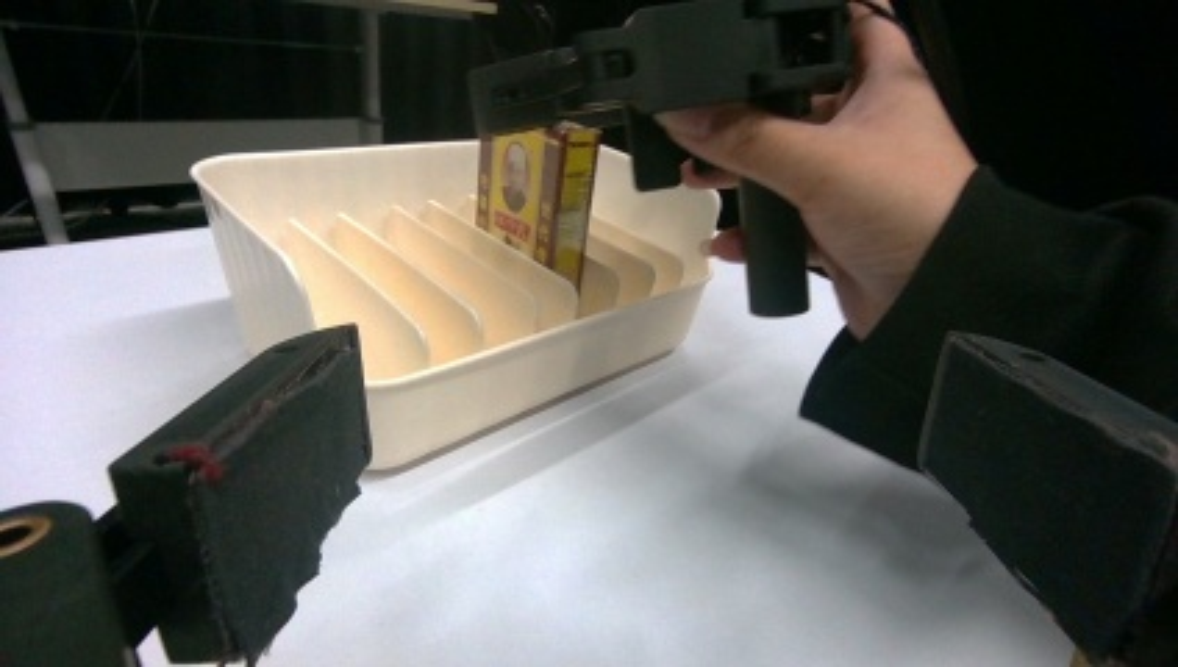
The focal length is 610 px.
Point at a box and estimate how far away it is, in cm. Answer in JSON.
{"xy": [337, 220], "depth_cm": 30.6}
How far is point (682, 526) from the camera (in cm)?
24.1
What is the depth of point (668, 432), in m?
0.293
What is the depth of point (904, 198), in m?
0.188
